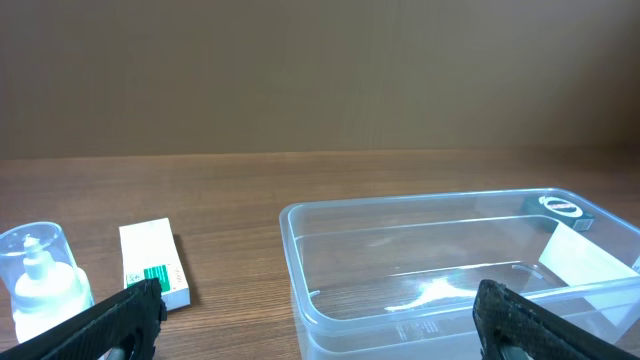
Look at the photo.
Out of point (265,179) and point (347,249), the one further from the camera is point (265,179).
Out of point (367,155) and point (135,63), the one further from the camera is point (367,155).
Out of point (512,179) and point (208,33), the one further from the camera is point (512,179).
